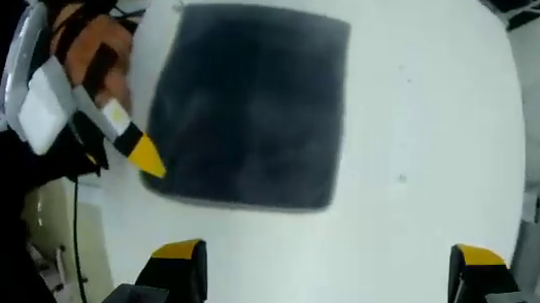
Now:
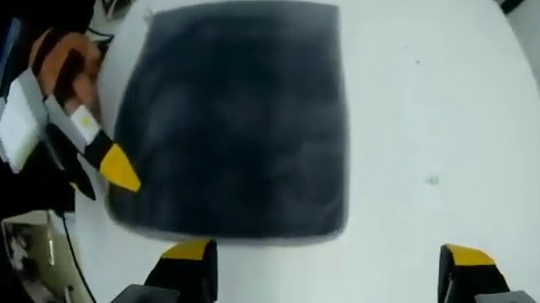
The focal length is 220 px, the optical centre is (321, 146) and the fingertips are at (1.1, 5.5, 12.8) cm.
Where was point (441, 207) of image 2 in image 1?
[409, 202]
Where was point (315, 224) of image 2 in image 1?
[305, 202]
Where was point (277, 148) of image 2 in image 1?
[284, 143]
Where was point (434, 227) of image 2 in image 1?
[401, 216]
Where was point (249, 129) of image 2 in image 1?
[264, 127]
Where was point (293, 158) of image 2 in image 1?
[296, 150]
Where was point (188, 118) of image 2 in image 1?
[212, 115]
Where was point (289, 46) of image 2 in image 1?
[303, 56]
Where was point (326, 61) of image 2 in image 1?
[333, 73]
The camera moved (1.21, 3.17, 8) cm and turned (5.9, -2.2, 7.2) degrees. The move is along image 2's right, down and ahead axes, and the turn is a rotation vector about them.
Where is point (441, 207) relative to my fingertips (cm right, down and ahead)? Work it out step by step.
Match in image 1: (409, 202)
Lens distortion: too large to triangulate
Depth: about 28.0 cm
Right of the camera: about 17.6 cm
Down from the camera: about 9.1 cm
From the fingertips = (right, down, depth) - fingertips = (17.6, 9.1, 28.0) - (1.1, 5.5, 12.8) = (16.5, 3.6, 15.2) cm
Between the fingers? no
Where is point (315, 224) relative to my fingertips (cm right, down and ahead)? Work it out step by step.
Match in image 1: (305, 202)
Lens distortion: small
With the camera's turn undone = (305, 202) rotated by (-5.9, 2.2, -7.2) degrees = (322, 228)
Disparity in x = 322 - 315 = 7 px, too small to triangulate
Depth: about 23.8 cm
Right of the camera: about -0.7 cm
Down from the camera: about 8.9 cm
From the fingertips = (right, down, depth) - fingertips = (-0.7, 8.9, 23.8) - (1.1, 5.5, 12.8) = (-1.8, 3.4, 11.0) cm
Between the fingers? no
